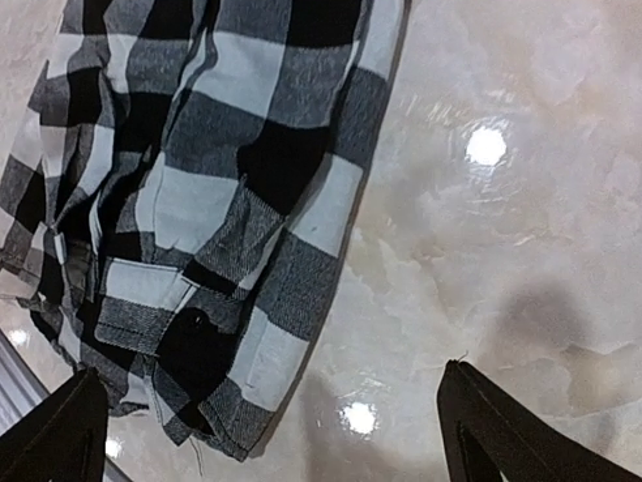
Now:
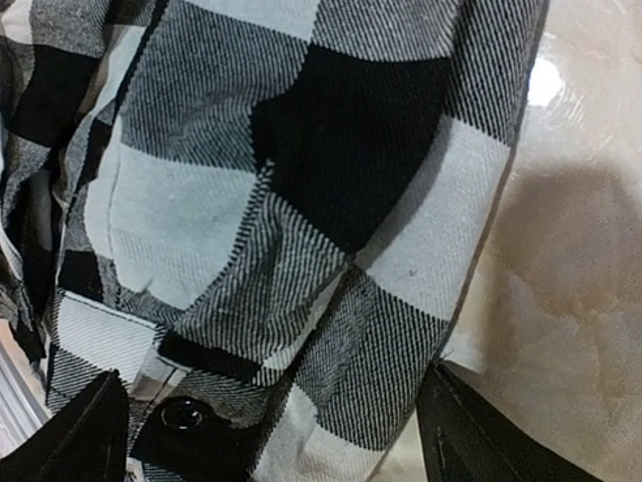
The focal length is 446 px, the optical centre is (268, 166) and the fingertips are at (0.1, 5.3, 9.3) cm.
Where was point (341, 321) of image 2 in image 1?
[280, 262]
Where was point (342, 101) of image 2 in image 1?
[281, 146]
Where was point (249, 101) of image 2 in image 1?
[235, 145]
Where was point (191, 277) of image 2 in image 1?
[201, 235]
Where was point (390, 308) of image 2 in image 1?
[304, 248]
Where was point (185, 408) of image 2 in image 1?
[193, 315]
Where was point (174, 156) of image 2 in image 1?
[196, 171]
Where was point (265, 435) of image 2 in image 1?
[237, 339]
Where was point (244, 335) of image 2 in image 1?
[230, 262]
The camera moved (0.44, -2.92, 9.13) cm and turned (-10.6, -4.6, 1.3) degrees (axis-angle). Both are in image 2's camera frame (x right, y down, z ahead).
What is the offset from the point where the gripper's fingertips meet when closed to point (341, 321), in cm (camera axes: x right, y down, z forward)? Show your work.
Same point in image 1: (280, 262)
Lens distortion: small
Corrected for the turn = (280, 262) rotated by (10.6, 4.6, -1.3) degrees = (317, 178)
Shift in y = 178 - 321 = -143 px
Pixels from centre = 178 - 166 = 12 px
Depth = (focal length * move down - pixels from centre * move ahead) / shift = (446 * (-2.92) - 12 * 9.13) / (-143) = (-1302.32 - 109.56) / (-143) = -1411.88 / (-143) = 9.9 cm
Right of the camera ≈ 1.7 cm
Down from the camera ≈ 3.6 cm
From the fingertips = (right, down, depth) - fingertips = (1.7, 3.6, 9.9) - (0.1, 5.3, 9.3) = (1.6, -1.7, 0.6) cm
Would the fingertips close on that exact spot? maybe
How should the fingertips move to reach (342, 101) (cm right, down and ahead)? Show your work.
Same point in image 1: (281, 146)
Lens distortion: small
Corrected for the turn = (281, 146) rotated by (10.6, 4.6, -1.3) degrees = (316, 61)
Shift in y = 61 - 101 = -40 px
Pixels from centre = 61 - 166 = -105 px
Depth = (focal length * move down - pixels from centre * move ahead) / shift = (446 * (-2.92) - (-105) * 9.13) / (-40) = (-1302.32 - (-958.65)) / (-40) = -343.67 / (-40) = 8.6 cm
Right of the camera = (x - centre x) * depth / focal length = (342 - 268) * 8.6 / 446 = 1.4 cm
Down from the camera = (y - centre y) * depth / focal length = (101 - 166) * 8.6 / 446 = -1.3 cm
From the fingertips = (right, down, depth) - fingertips = (1.4, -1.3, 8.6) - (0.1, 5.3, 9.3) = (1.3, -6.6, -0.7) cm
Would the fingertips close on that exact spot? no
